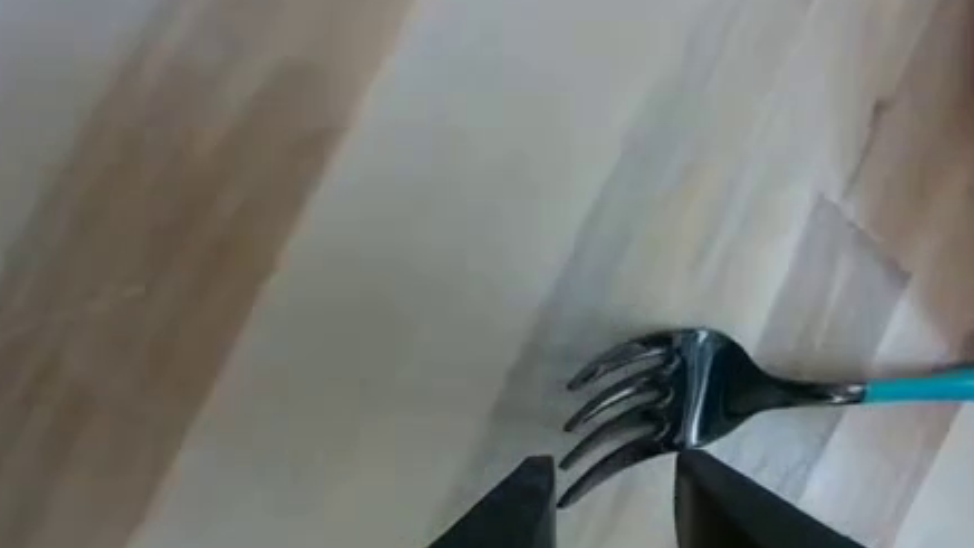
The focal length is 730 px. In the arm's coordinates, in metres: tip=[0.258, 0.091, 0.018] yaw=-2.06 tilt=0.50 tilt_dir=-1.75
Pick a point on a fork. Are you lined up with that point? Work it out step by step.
Fork: pixel (805, 385)
Going straight down, the gripper lands at: (531, 436)
Error right in the image ≈ 0.068 m
Error up in the image ≈ 0.002 m
Image right, in the arm's axes = (cos(yaw), sin(yaw)) = (cos(-2.06), sin(-2.06)) = (-0.470, -0.883)
Image up, in the arm's axes = (-sin(yaw), cos(yaw)) = (0.883, -0.470)
Move = error right × image right + error up × image up = 0.068 × (-0.470, -0.883) + 0.002 × (0.883, -0.470) = (-0.030, -0.061) m
Goal = tip + move = (0.258, 0.091) + (-0.030, -0.061) = (0.228, 0.030) m
Length of the move = √((-0.030)² + (-0.061)²) = 0.068 m
Lined up (within 0.02 m)? 0.068 ≥ 0.02, so no
